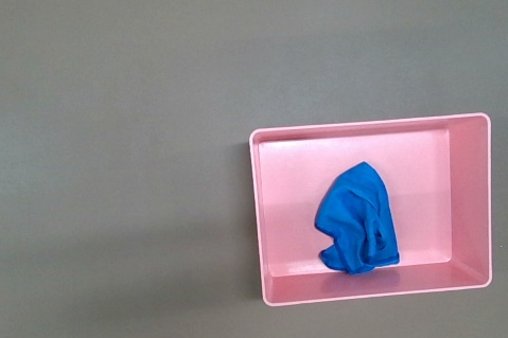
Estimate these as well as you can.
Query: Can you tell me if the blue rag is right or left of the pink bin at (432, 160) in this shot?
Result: left
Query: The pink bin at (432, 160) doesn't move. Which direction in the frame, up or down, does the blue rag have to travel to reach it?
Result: up
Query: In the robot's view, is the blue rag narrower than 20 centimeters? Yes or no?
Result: yes
